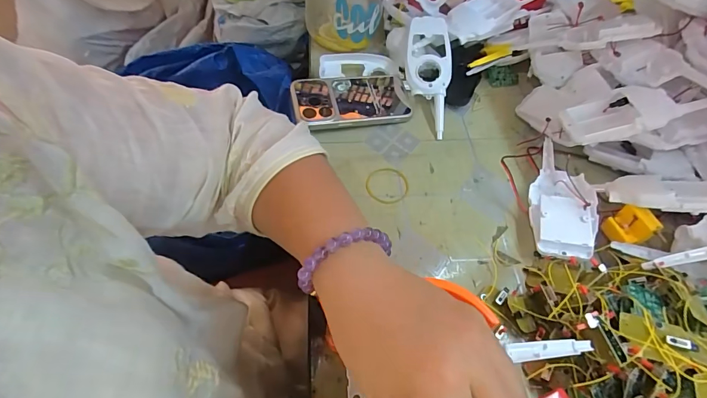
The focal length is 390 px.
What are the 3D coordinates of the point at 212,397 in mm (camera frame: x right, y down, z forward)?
(-102, 144, 290)

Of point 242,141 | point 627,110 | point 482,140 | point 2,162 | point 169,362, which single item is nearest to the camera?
point 2,162

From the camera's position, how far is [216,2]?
74.7cm

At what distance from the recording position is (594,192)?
403mm

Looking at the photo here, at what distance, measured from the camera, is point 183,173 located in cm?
27.0

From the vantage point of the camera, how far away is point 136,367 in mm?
224

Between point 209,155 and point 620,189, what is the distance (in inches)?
15.51

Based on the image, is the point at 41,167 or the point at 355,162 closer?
the point at 41,167

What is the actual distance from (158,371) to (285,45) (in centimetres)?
61.5

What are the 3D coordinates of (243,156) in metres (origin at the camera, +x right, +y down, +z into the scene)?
(-0.081, -0.032, 0.292)

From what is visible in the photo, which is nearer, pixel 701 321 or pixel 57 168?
pixel 57 168

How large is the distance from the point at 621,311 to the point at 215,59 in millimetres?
636

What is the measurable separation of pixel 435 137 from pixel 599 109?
0.184m

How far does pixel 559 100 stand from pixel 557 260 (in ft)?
0.659

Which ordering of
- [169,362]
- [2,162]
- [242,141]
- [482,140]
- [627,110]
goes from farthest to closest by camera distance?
[482,140] > [627,110] > [242,141] > [169,362] > [2,162]

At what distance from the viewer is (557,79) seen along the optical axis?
1.602 ft

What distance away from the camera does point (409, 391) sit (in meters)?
0.174

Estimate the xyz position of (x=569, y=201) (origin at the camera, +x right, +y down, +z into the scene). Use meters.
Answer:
(0.221, 0.002, 0.385)

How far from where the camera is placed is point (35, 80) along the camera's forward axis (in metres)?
0.201

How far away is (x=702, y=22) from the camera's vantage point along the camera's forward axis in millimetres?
422

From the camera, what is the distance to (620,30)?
0.435 m

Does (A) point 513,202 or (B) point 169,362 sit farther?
(A) point 513,202

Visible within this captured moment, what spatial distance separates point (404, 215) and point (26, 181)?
0.308 metres
